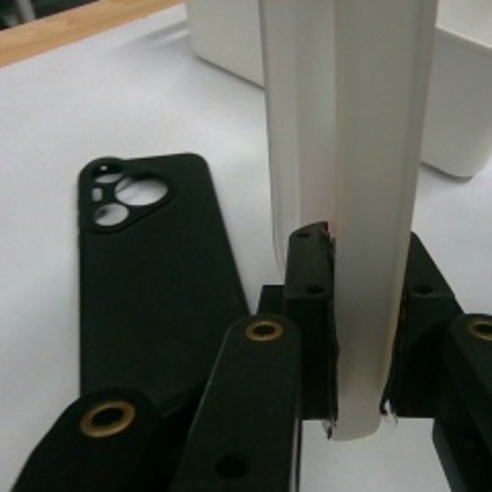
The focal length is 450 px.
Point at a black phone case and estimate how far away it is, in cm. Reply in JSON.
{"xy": [165, 302], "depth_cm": 21.3}
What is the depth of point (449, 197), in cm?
30.3
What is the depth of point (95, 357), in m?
0.191
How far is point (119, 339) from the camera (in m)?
0.197
